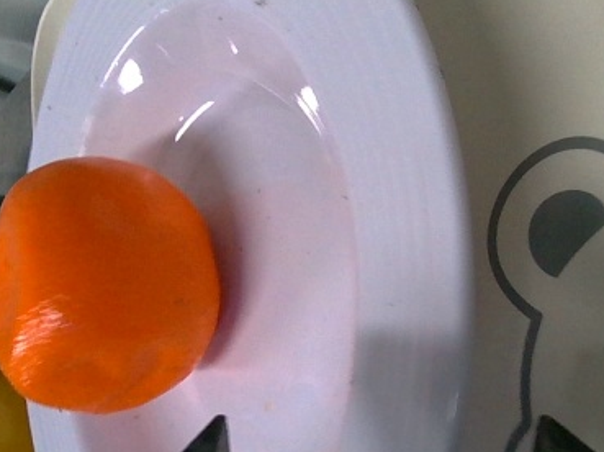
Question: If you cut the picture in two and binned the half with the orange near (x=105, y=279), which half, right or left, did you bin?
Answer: Left.

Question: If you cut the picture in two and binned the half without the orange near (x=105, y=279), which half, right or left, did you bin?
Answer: Right.

